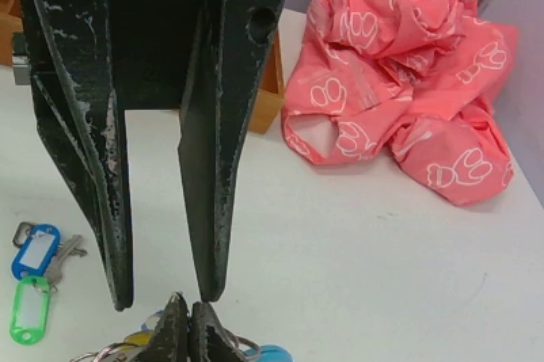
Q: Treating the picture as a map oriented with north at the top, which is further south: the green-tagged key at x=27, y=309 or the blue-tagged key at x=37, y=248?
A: the green-tagged key
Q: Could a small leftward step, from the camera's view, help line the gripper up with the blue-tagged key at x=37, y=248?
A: yes
